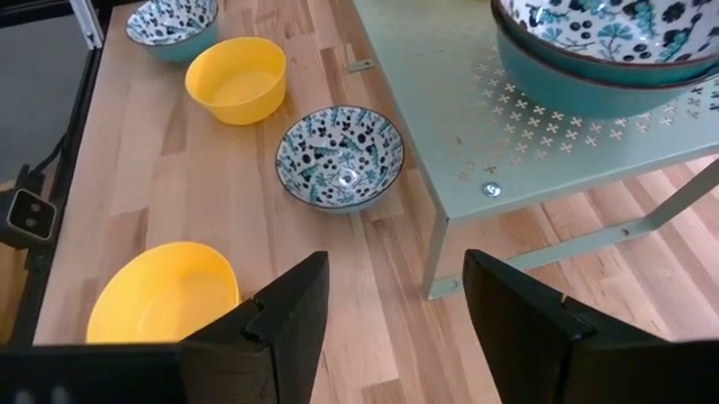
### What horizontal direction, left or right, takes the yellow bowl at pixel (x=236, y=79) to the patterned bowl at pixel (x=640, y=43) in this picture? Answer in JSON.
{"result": "right"}

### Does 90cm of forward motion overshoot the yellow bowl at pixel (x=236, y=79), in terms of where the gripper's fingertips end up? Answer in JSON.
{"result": true}

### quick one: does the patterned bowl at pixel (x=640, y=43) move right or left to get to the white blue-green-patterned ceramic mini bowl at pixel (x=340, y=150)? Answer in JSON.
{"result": "left"}

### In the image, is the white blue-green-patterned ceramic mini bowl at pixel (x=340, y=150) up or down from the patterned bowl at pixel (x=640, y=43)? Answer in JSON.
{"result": "down"}

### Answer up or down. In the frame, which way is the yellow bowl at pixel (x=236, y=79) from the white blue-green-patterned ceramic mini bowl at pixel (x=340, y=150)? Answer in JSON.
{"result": "up"}

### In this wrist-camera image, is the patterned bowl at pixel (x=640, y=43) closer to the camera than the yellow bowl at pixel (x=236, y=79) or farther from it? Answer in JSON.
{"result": "closer"}

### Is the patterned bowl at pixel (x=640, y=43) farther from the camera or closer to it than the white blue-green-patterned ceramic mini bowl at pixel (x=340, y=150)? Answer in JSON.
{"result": "closer"}

